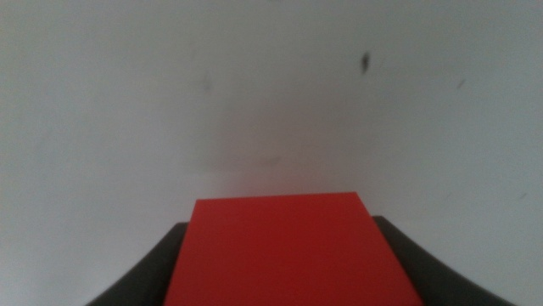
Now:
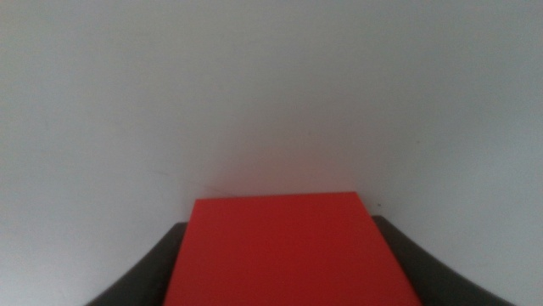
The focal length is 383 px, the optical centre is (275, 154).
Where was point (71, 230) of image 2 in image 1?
[52, 23]
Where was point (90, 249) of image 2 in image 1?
[72, 47]
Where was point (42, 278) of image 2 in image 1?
[18, 84]
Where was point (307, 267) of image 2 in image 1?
moved
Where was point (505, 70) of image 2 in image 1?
out of view
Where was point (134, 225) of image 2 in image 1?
[120, 18]
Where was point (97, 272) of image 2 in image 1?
[80, 77]
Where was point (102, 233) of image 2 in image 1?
[85, 27]
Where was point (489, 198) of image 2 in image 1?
out of view
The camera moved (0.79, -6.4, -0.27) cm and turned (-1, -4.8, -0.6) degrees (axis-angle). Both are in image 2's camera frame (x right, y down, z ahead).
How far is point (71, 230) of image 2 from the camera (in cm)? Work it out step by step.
In image 1: (52, 23)
Lens distortion: small
Corrected for the turn = (52, 23) rotated by (1, 4.8, 0.6) degrees = (93, 19)
Parallax in y = 19 - 230 = -211 px
Pixels from centre = 19 - 154 = -135 px
Depth = (focal length * move down - pixels from centre * move ahead) / parallax = (383 * (-6.4) - (-135) * (-0.27)) / (-211) = (-2451.2 - 36.45) / (-211) = -2487.65 / (-211) = 11.8 cm
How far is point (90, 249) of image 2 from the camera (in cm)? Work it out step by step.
In image 1: (72, 47)
Lens distortion: small
Corrected for the turn = (72, 47) rotated by (1, 4.8, 0.6) degrees = (112, 42)
Parallax in y = 42 - 249 = -207 px
Pixels from centre = 42 - 154 = -112 px
Depth = (focal length * move down - pixels from centre * move ahead) / parallax = (383 * (-6.4) - (-112) * (-0.27)) / (-207) = (-2451.2 - 30.24) / (-207) = -2481.44 / (-207) = 12.0 cm
